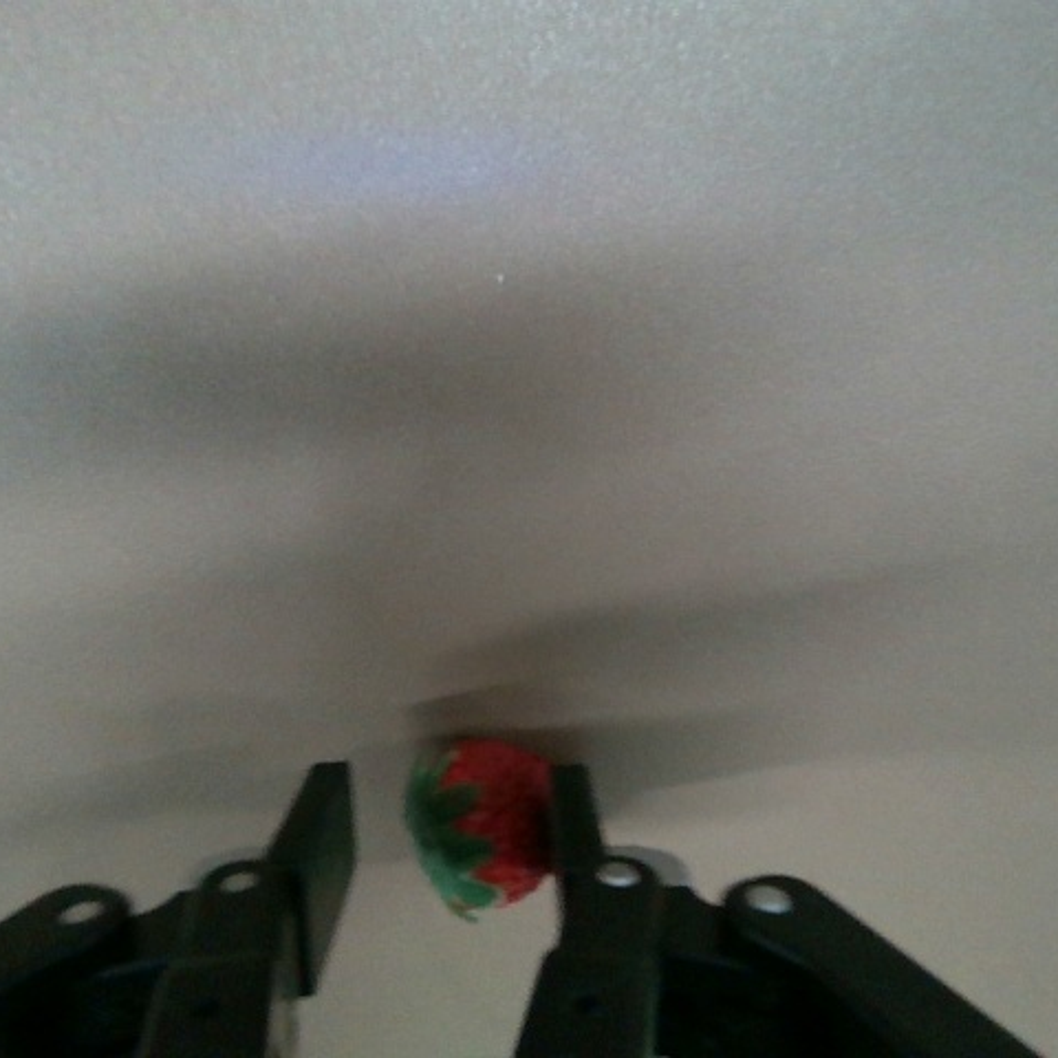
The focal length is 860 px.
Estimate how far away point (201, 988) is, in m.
0.09
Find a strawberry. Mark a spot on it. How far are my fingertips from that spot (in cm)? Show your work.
Where the fingertips would meet: pixel (452, 843), depth ≈ 16.4 cm
Strawberry: pixel (474, 803), depth ≈ 14.6 cm
Ahead = object depth - fingertip depth = 14.6 - 16.4 = -1.8 cm
Right of the fingertips ≈ 0.5 cm
Down from the fingertips ≈ -1.3 cm
Total distance = sqrt(ahead^2 + right^2 + down^2) = sqrt((-1.8)^2 + 0.5^2 + (-1.3)^2) = 2.3 cm
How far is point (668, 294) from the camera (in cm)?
13.0
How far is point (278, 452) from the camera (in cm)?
14.1
